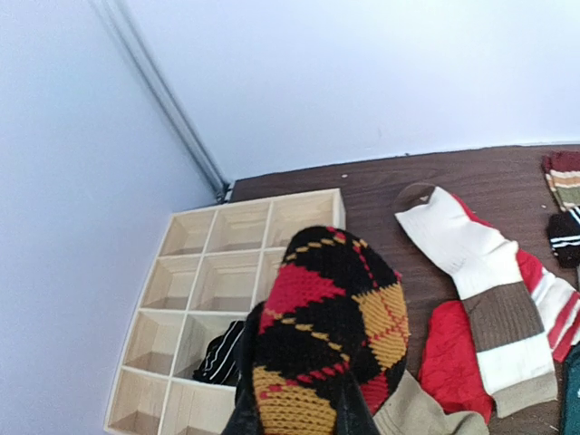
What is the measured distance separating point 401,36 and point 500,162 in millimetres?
243

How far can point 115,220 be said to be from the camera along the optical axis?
1.138 ft

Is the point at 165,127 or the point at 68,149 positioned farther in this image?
the point at 165,127

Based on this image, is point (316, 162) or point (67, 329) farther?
point (316, 162)

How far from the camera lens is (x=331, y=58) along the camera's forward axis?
0.375 m

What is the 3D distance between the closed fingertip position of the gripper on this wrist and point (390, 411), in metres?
0.198

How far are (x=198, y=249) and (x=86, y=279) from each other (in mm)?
179

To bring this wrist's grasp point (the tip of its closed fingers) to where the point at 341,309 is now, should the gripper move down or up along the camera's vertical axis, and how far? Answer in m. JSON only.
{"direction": "up", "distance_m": 0.030}

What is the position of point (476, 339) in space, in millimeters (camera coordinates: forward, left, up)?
(252, -176, -112)

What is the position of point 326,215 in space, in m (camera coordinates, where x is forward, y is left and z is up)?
(0.414, -0.038, 0.015)

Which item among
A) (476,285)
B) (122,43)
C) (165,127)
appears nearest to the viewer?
(476,285)

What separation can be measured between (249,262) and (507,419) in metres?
0.348

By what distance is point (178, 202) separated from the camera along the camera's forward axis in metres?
0.483

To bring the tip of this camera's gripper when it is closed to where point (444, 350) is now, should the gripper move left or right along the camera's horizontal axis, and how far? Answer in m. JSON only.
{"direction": "right", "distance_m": 0.144}

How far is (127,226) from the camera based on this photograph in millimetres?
368

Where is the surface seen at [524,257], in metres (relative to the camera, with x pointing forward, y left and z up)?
(0.288, -0.263, -0.037)

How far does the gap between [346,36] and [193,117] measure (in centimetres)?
27.9

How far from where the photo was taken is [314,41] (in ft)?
1.176

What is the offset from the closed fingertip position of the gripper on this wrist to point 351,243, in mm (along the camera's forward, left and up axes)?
(1, -15, 47)

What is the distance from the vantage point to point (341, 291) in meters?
0.083

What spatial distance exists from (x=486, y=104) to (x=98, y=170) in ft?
1.824

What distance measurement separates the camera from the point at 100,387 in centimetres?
27.1

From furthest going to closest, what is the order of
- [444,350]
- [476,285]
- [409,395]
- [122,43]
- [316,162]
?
[316,162] → [122,43] → [476,285] → [444,350] → [409,395]

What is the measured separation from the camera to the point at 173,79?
415mm

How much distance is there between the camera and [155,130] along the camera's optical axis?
0.431 m

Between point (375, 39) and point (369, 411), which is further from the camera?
point (375, 39)

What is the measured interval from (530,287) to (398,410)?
0.641 ft
